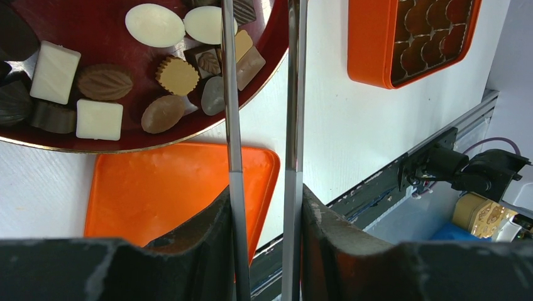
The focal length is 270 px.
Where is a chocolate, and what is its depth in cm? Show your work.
Position in the image: (104, 79)
Endpoints: (105, 64), (105, 100)
Size in pixels = 100 - 64 = 36 px
True size ≈ 2.5 cm
Distance from the camera = focal length * true size / size in pixels = 270 * 2.5 / 36 = 18.8 cm
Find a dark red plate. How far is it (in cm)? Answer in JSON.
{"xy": [80, 24], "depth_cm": 17.6}
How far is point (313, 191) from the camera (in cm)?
39.5
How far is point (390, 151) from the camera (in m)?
0.476
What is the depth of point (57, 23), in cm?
16.9
